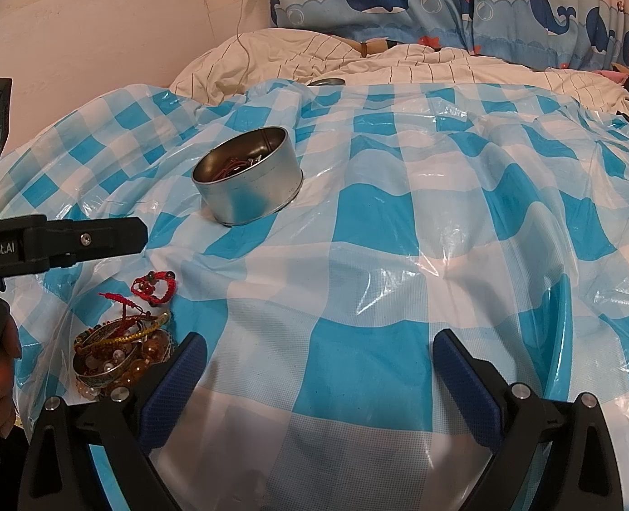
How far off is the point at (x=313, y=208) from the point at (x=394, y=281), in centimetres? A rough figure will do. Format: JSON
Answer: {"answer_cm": 8}
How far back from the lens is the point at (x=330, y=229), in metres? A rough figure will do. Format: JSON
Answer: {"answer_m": 0.18}
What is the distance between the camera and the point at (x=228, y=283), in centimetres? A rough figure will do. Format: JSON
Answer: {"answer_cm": 17}
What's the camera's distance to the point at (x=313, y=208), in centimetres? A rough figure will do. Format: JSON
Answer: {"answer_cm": 20}
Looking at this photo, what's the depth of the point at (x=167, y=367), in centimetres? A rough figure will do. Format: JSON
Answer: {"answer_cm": 8}
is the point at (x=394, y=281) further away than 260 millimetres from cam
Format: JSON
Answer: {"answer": false}
